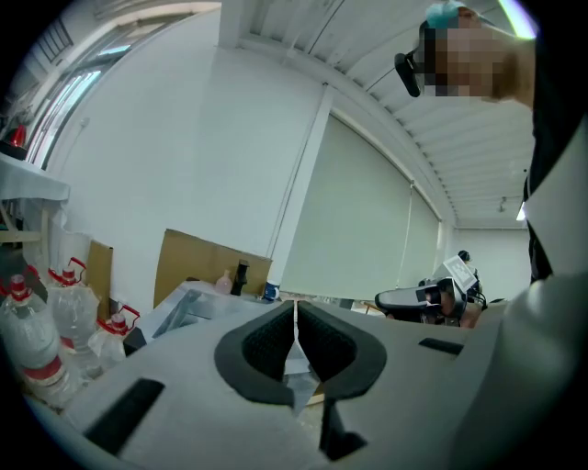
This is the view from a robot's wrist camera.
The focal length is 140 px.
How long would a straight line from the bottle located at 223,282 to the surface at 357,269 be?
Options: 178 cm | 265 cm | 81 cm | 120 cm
120 cm
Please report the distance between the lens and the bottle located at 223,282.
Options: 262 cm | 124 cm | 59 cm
59 cm
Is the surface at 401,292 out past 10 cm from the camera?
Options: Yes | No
Yes
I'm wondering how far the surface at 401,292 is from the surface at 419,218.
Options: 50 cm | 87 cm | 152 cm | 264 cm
264 cm
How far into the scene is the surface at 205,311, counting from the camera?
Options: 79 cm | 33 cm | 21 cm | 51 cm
51 cm
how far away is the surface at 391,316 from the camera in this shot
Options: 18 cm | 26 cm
18 cm
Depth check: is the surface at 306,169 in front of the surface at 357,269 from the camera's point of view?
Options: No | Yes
Yes
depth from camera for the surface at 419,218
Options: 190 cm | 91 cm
190 cm
